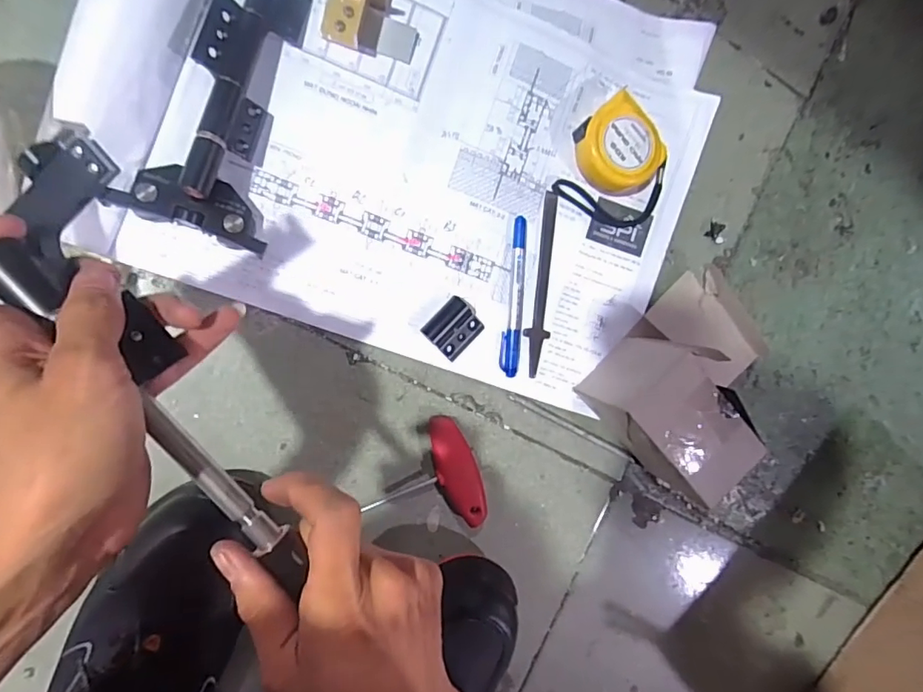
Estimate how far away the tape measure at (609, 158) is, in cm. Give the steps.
Opposite edges: (636, 101), (591, 219)
Actual size ≈ 10.4 cm
Size in the image = √((636 − 591)² + (219 − 101)²) = 126 px
Focal length ≈ 540 px
Depth = focal length × actual size / size in the image = 540 × 10.4 / 126 = 44.6 cm
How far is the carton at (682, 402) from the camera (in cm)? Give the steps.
Opposite edges: (758, 331), (633, 456)
Actual size ≈ 14.6 cm
Size in the image = √((758 − 633)² + (456 − 331)²) = 177 px
Depth = focal length × actual size / size in the image = 540 × 14.6 / 177 = 44.5 cm
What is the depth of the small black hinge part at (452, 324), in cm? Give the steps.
Opposite edges: (473, 307), (435, 346)
Actual size ≈ 4.4 cm
Size in the image = √((473 − 435)² + (346 − 307)²) = 54 px
Depth = focal length × actual size / size in the image = 540 × 4.4 / 54 = 44.0 cm
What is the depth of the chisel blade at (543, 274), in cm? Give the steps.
Opposite edges: (546, 192), (535, 377)
Actual size ≈ 15.8 cm
Size in the image = √((546 − 535)² + (377 − 192)²) = 185 px
Depth = focal length × actual size / size in the image = 540 × 15.8 / 185 = 46.1 cm
